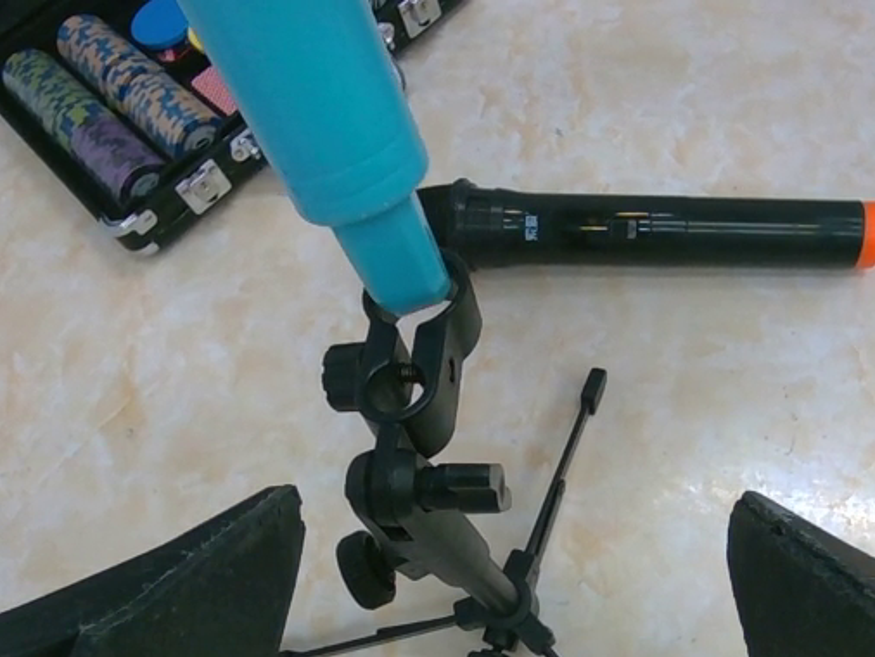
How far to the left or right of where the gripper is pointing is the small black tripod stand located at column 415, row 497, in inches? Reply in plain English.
The side offset from the fingertips to the small black tripod stand located at column 415, row 497 works out to 0.8 in to the left.
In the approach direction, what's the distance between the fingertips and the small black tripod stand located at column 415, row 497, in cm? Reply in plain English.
Ignoring sideways offset, the small black tripod stand located at column 415, row 497 is ahead of the fingertips along the approach axis by 1.1 cm.
